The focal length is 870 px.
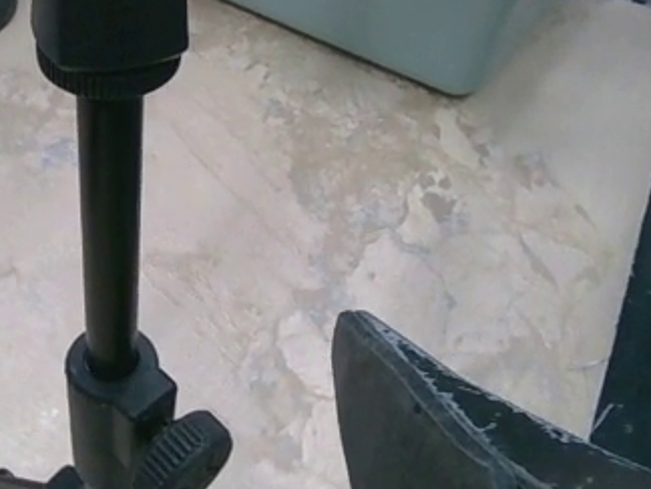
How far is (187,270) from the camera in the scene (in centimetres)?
40.6

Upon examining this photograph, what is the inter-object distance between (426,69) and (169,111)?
0.151 metres

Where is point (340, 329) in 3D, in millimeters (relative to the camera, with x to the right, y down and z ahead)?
(2, 14, 150)

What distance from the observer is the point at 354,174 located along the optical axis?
472mm

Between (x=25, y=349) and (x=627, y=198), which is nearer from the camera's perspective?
(x=25, y=349)

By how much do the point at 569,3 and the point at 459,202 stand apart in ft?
0.783

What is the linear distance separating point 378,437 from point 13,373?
268 millimetres

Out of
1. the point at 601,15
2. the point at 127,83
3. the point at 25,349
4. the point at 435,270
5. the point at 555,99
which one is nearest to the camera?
the point at 127,83

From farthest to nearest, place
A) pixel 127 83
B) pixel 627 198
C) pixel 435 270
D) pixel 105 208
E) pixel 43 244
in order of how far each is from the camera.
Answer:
pixel 627 198, pixel 435 270, pixel 43 244, pixel 105 208, pixel 127 83

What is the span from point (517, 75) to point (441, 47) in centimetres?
8.0

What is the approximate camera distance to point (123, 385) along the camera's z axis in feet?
0.558

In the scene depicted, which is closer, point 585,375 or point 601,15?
point 585,375

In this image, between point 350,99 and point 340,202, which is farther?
point 350,99

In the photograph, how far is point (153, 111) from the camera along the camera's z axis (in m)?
0.482

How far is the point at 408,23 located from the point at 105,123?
1.299 feet

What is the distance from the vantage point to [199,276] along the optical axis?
0.405 meters

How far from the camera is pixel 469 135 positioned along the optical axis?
50.9 cm

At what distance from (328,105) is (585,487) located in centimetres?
44.0

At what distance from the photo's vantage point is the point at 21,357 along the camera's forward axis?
0.357 meters

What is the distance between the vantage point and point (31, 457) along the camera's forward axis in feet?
1.076

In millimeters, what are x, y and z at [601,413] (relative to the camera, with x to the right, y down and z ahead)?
(113, 70, 394)

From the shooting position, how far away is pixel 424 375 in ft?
0.374

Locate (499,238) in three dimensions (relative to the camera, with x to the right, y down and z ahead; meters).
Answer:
(0.084, -0.004, 0.455)
